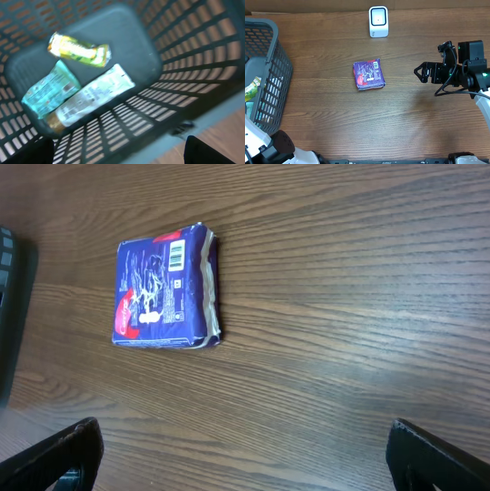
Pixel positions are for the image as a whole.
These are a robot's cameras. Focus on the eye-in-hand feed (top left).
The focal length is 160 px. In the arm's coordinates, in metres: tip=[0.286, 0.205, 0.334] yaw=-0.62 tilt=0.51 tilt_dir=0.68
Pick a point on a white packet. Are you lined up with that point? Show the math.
White packet: at (94, 95)
Going straight down, the gripper lands at: (97, 107)
Error right in the picture ≈ -0.009 m
Error up in the picture ≈ 0.027 m
Picture right, in the arm's axes = (cos(yaw), sin(yaw)) = (cos(-0.62), sin(-0.62)) = (0.814, -0.581)
Picture up, in the arm's axes = (-sin(yaw), cos(yaw)) = (0.581, 0.814)
Move = error right × picture right + error up × picture up = -0.009 × (0.814, -0.581) + 0.027 × (0.581, 0.814) = (0.008, 0.027) m
Goal = tip + move = (0.286, 0.205) + (0.008, 0.027) = (0.294, 0.232) m
Length of the move = √(0.008² + 0.027²) = 0.028 m
Lined up (within 0.02 m)? 0.028 ≥ 0.02, so no
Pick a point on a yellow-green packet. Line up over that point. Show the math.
Yellow-green packet: at (79, 49)
Going straight down, the gripper lands at: (97, 107)
Error right in the picture ≈ -0.043 m
Error up in the picture ≈ 0.129 m
Picture right, in the arm's axes = (cos(yaw), sin(yaw)) = (cos(-0.62), sin(-0.62)) = (0.814, -0.581)
Picture up, in the arm's axes = (-sin(yaw), cos(yaw)) = (0.581, 0.814)
Move = error right × picture right + error up × picture up = -0.043 × (0.814, -0.581) + 0.129 × (0.581, 0.814) = (0.040, 0.130) m
Goal = tip + move = (0.286, 0.205) + (0.040, 0.130) = (0.326, 0.335) m
Length of the move = √(0.040² + 0.130²) = 0.136 m
Lined up before the move (within 0.02 m)? 0.136 ≥ 0.02, so no
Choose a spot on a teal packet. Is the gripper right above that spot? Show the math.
Teal packet: at (51, 88)
Going straight down, the gripper lands at: (97, 107)
Error right in the picture ≈ -0.109 m
Error up in the picture ≈ 0.043 m
Picture right, in the arm's axes = (cos(yaw), sin(yaw)) = (cos(-0.62), sin(-0.62)) = (0.814, -0.581)
Picture up, in the arm's axes = (-sin(yaw), cos(yaw)) = (0.581, 0.814)
Move = error right × picture right + error up × picture up = -0.109 × (0.814, -0.581) + 0.043 × (0.581, 0.814) = (-0.064, 0.098) m
Goal = tip + move = (0.286, 0.205) + (-0.064, 0.098) = (0.222, 0.303) m
Length of the move = √((-0.064)² + 0.098²) = 0.117 m
Lined up (within 0.02 m)? 0.117 ≥ 0.02, so no
